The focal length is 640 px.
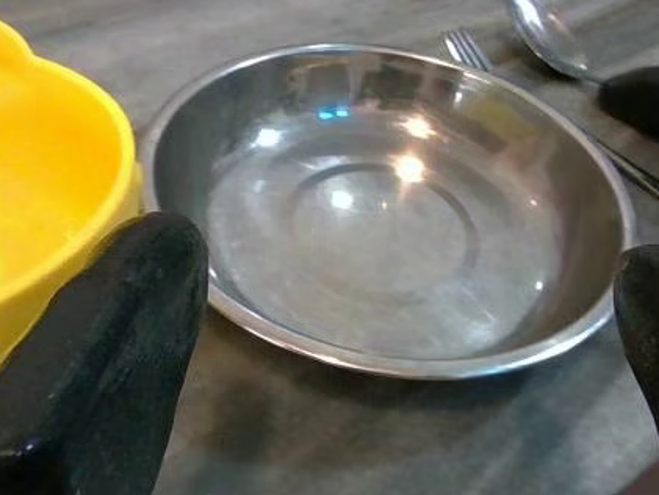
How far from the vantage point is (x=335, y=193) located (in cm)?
23.2

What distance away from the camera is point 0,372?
0.065m

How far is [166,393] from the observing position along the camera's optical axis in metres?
0.086

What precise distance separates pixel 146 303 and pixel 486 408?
133 mm

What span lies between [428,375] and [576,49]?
0.261 metres

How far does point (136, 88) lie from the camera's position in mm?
271

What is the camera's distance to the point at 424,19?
355mm

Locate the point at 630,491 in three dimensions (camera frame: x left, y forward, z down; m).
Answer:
(-0.084, 0.176, 0.068)

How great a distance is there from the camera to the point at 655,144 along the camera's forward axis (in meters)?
0.289

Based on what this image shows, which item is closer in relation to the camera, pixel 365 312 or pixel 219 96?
pixel 365 312

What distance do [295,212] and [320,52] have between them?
6.9 cm

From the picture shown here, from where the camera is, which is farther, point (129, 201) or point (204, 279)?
point (129, 201)

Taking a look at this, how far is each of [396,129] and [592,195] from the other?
0.080 meters

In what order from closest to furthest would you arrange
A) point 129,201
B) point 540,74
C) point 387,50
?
point 129,201 < point 387,50 < point 540,74

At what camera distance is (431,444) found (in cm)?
17.4

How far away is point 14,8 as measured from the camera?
1.017 feet

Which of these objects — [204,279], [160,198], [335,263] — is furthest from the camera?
[335,263]

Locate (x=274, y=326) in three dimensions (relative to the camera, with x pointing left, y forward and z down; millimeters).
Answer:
(13, 158, 19)

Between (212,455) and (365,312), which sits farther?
(365,312)

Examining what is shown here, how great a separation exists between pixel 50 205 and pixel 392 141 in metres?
0.125

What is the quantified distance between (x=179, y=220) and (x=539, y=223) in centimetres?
16.6

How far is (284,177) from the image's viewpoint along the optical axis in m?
0.230

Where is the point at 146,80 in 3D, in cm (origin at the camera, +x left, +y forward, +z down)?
(7.9, 27.6, -7.2)
